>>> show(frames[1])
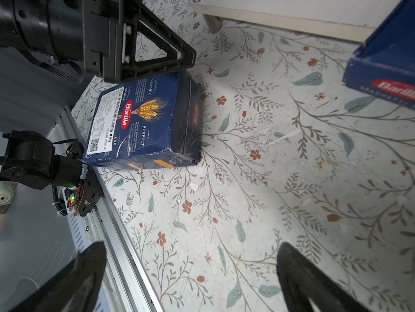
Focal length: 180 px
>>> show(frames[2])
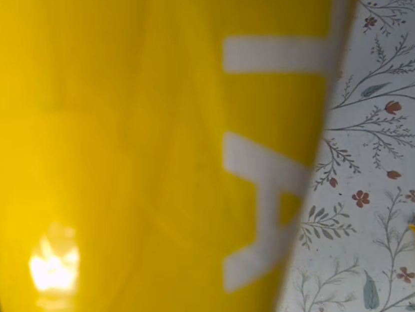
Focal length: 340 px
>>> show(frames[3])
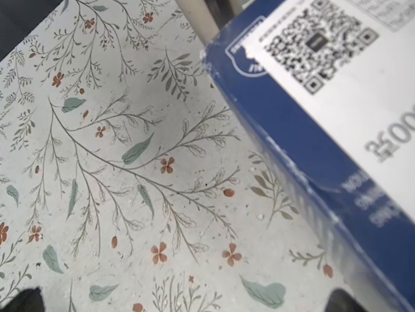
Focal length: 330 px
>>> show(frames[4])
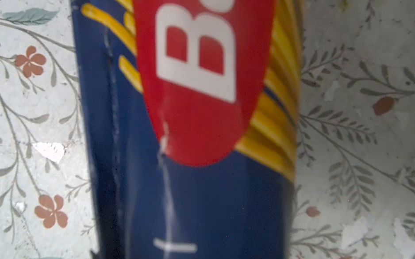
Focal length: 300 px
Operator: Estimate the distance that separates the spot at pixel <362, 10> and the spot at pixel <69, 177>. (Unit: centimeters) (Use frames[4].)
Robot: 16.7
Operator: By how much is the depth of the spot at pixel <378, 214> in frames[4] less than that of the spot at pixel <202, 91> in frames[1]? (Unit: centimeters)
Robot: 14.8
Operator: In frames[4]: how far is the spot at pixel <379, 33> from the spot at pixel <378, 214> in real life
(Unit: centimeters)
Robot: 8.4
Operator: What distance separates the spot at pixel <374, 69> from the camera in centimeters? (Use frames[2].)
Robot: 45.3
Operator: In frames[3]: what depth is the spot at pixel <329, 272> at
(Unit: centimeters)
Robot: 20.3
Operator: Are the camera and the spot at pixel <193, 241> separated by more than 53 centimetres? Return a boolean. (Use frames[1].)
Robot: False
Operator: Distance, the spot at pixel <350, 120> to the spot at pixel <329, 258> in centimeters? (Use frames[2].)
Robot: 15.5
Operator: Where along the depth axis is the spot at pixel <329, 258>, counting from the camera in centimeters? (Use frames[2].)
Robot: 40.0
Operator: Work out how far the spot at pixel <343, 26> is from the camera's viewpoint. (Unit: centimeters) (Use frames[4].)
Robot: 14.4
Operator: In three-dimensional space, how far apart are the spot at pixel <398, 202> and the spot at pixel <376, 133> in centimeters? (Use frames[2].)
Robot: 7.6
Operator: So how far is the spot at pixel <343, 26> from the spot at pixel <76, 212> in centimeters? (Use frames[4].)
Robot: 16.2
